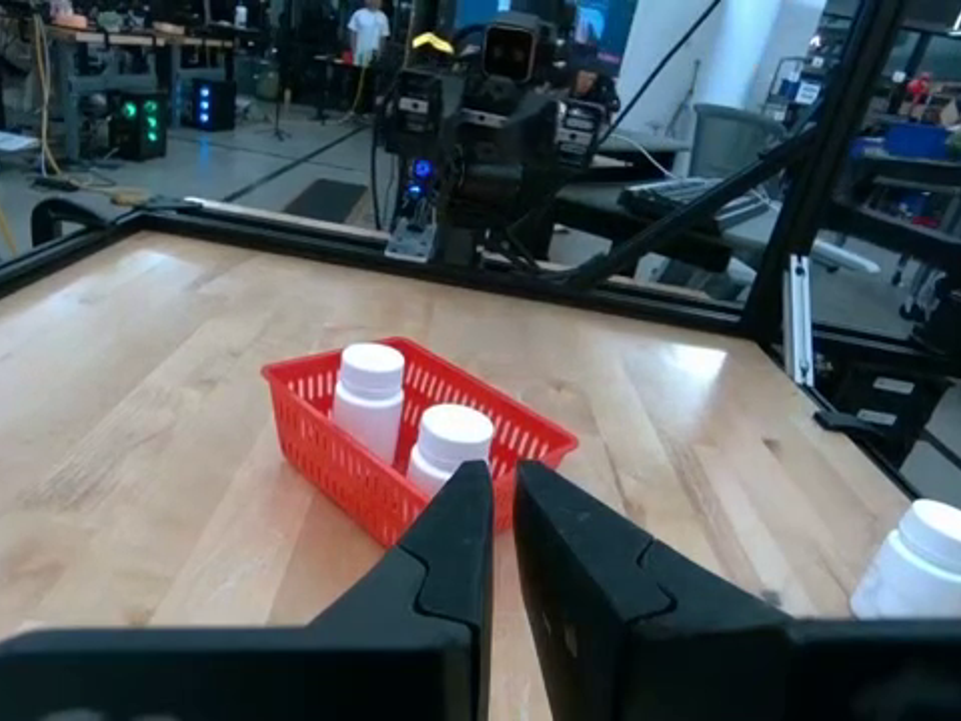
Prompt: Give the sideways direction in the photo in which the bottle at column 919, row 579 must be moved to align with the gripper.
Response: Left.

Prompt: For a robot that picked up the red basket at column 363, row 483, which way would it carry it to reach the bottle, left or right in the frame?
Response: Right.

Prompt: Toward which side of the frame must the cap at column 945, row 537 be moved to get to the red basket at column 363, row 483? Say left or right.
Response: Left.

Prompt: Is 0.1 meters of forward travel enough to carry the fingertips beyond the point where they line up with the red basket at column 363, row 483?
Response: No.

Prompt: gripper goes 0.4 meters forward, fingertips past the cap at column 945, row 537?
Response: Yes.

